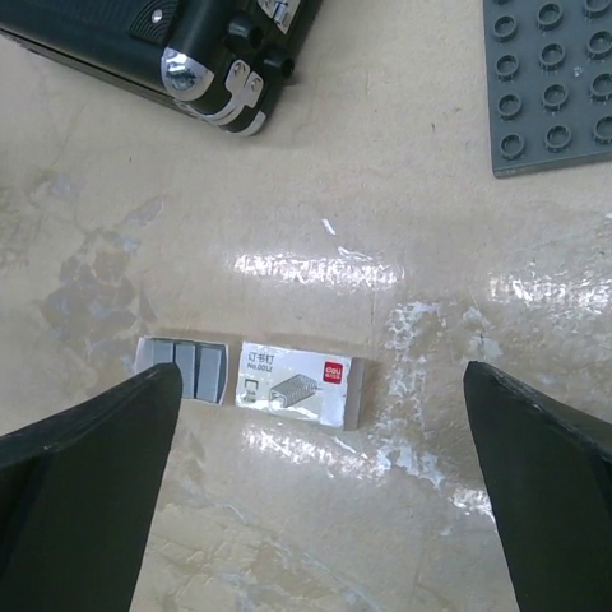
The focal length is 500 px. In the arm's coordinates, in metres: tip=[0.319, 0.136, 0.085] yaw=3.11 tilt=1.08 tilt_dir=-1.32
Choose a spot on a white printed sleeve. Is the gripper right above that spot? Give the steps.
White printed sleeve: pixel (296, 380)
Spot straight below the gripper: (399, 376)
Error right in the picture ≈ -0.040 m
Error up in the picture ≈ -0.002 m
Picture right, in the arm's axes = (cos(yaw), sin(yaw)) = (cos(3.11), sin(3.11)) = (-1.000, 0.032)
Picture up, in the arm's axes = (-sin(yaw), cos(yaw)) = (-0.032, -1.000)
Move = error right × picture right + error up × picture up = -0.040 × (-1.000, 0.032) + (-0.002) × (-0.032, -1.000) = (0.040, 0.001) m
Goal = tip + move = (0.319, 0.136) + (0.040, 0.001) = (0.359, 0.137) m
Length of the move = √(0.040² + 0.001²) = 0.040 m
Lined up (within 0.02 m)? 0.040 ≥ 0.02, so no
